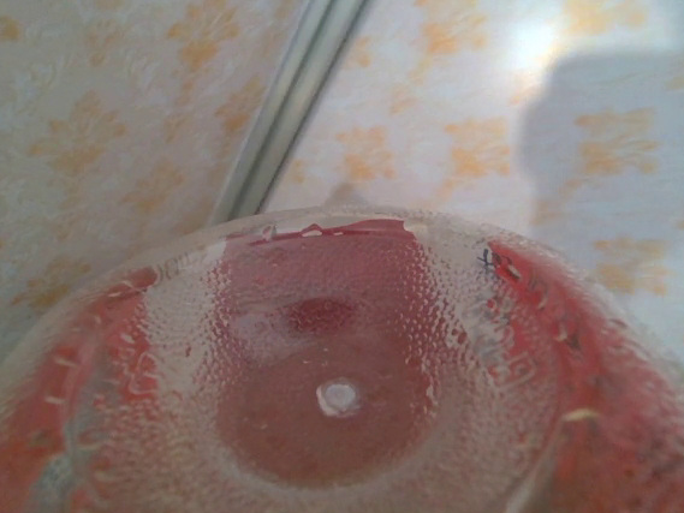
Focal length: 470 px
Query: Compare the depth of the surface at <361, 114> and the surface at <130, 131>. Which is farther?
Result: the surface at <361, 114>
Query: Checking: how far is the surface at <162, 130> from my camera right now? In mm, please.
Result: around 310mm
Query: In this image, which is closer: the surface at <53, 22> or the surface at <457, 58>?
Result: the surface at <53, 22>
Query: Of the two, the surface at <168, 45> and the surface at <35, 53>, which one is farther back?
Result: the surface at <168, 45>
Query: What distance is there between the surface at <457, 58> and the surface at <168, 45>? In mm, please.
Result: around 202mm
